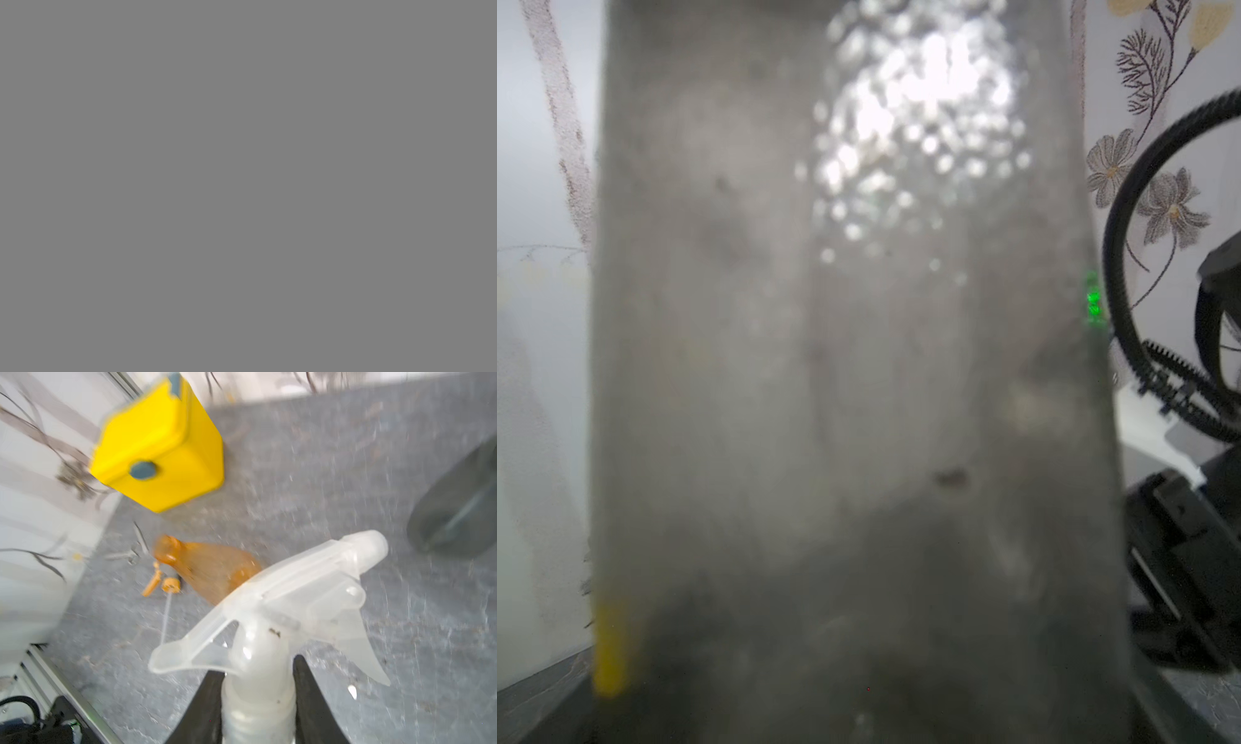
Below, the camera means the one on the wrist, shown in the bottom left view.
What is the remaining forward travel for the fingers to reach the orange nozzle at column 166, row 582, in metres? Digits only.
0.271

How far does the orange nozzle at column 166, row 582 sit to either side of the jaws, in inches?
left: 6.8

